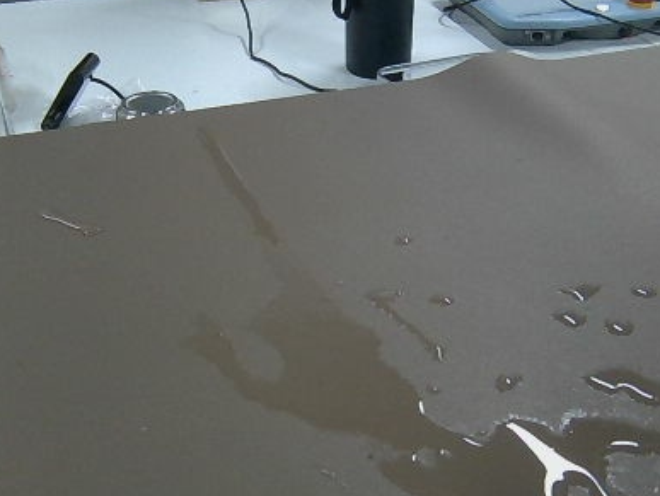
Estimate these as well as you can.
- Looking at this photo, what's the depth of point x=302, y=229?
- 398mm
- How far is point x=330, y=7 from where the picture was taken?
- 1066mm
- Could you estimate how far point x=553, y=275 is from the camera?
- 362mm
